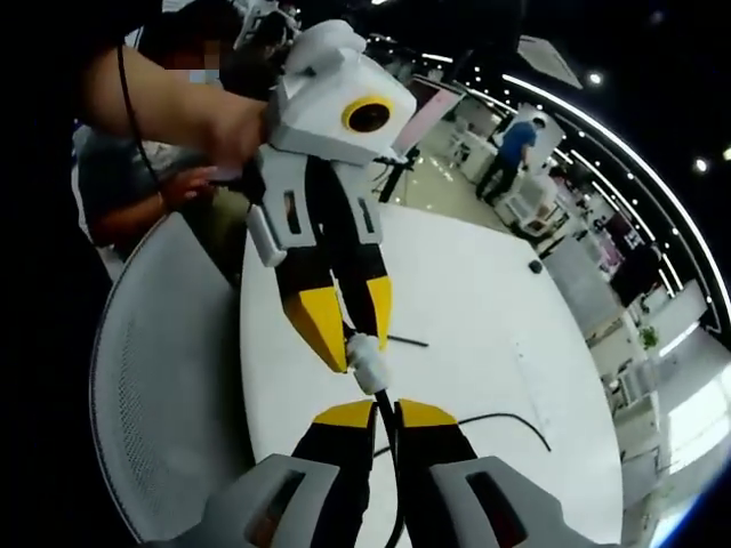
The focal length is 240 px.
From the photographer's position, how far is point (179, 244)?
0.225 meters

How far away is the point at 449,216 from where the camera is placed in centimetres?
247.3

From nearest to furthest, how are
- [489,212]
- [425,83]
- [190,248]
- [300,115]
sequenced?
[300,115] < [190,248] < [425,83] < [489,212]

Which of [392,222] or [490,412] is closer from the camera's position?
[490,412]

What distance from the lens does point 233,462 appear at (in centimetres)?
20.4

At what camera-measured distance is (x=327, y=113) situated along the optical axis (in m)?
0.094

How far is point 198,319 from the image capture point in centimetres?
25.8

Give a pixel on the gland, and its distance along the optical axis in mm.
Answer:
(368, 363), 119 mm

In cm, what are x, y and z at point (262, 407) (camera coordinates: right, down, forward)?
(-15.0, 16.3, 26.3)

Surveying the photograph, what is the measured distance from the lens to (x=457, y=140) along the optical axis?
352.4 centimetres

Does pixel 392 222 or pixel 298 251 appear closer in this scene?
pixel 298 251

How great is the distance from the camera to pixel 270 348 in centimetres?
31.7

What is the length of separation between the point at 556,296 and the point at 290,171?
1.115 metres

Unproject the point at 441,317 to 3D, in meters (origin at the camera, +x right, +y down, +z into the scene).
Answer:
(0.136, 0.072, 0.487)

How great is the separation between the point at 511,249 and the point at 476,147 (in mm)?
3324

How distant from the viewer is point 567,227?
3.662 meters

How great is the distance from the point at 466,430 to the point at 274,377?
329 mm

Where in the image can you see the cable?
(390, 433)

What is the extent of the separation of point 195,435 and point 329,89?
35.4 cm
